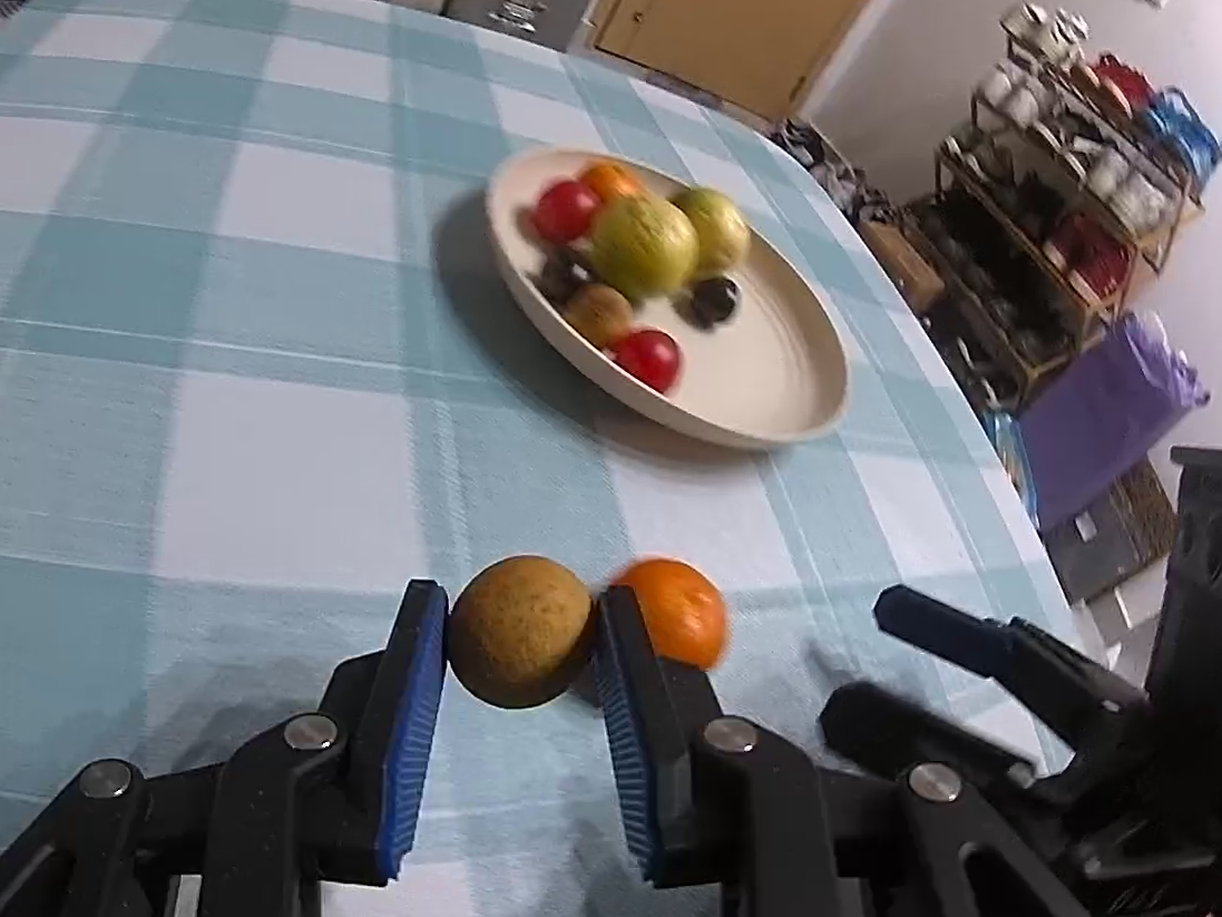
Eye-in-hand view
Verify: width of the small brown fruit @ [517, 630] > 50 mm?
Options: No | Yes
=> No
I'd like to know the distance between the cream plate @ [764, 378] and the orange @ [684, 610].
Options: 114 mm | 177 mm
=> 177 mm
